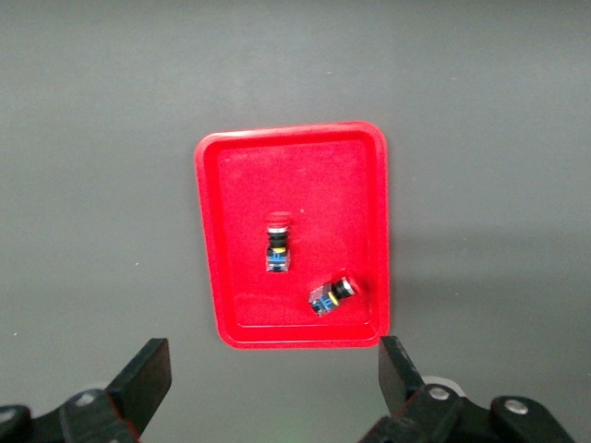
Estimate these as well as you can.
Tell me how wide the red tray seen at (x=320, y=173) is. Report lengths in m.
About 0.269 m.
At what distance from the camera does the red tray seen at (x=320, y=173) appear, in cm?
About 51.9 cm.
